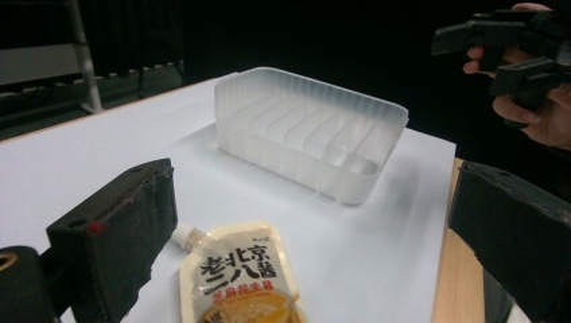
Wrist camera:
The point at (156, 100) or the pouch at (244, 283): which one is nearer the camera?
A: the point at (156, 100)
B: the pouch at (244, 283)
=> B
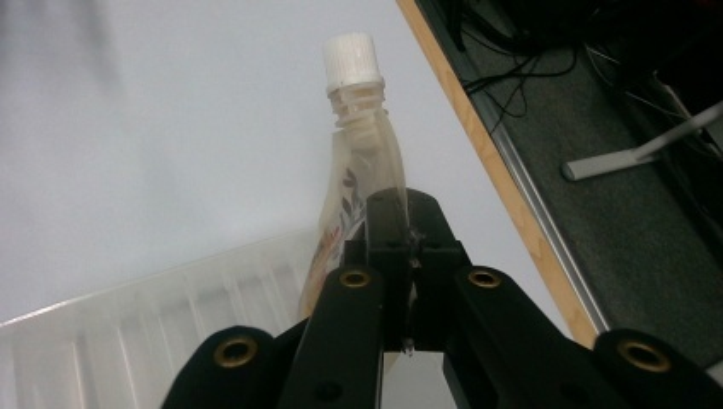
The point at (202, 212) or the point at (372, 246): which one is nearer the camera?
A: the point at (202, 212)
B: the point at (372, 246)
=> B
